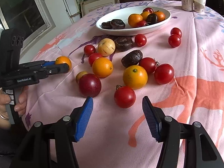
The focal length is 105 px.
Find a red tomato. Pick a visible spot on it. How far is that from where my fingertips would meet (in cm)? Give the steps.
Where the fingertips would meet: at (119, 100), depth ~ 12.9 cm
Red tomato: at (124, 96), depth ~ 12.9 cm
Forward = object depth - fingertip depth = 12.9 - 12.9 = 0.0 cm
Right of the fingertips ~ 0.7 cm
Down from the fingertips ~ -0.6 cm
Straight-line distance = sqrt(forward**2 + right**2 + down**2) = sqrt(0.0**2 + 0.7**2 + (-0.6)**2) = 0.9 cm
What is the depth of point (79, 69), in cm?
23.1
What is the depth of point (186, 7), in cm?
35.9
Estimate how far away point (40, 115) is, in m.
0.147
